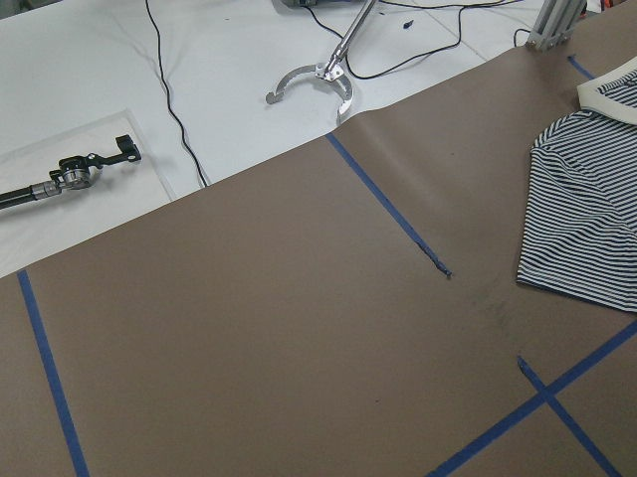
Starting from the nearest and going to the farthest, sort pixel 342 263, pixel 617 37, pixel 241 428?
pixel 241 428 → pixel 342 263 → pixel 617 37

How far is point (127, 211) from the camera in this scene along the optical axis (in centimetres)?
68.2

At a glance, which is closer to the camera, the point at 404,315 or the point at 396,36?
the point at 404,315

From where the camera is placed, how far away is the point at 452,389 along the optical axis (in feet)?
1.48

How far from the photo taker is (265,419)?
1.429 ft

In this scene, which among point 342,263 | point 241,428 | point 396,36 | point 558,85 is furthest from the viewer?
point 396,36

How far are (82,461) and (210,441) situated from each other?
115 mm

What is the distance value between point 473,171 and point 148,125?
52.4cm

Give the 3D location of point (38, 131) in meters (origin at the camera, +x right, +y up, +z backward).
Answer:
(-0.463, 0.181, -0.762)

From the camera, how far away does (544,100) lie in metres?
0.66

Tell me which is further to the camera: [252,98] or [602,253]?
[252,98]

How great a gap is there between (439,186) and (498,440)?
0.30 meters

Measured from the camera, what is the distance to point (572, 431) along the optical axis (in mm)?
430

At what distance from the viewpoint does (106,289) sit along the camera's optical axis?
1.654 feet

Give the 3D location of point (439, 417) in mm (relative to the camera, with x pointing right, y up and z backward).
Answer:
(114, -167, -437)

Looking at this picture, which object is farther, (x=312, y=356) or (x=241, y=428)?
(x=312, y=356)

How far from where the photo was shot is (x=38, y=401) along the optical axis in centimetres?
44.3

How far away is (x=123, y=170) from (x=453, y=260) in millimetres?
514

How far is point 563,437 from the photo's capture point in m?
0.43

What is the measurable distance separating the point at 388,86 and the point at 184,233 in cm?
48.3

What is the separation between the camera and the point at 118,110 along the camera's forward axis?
78.9 centimetres

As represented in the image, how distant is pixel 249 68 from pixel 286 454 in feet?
2.21

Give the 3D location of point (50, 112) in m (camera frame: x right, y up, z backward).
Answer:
(-0.457, 0.219, -0.786)
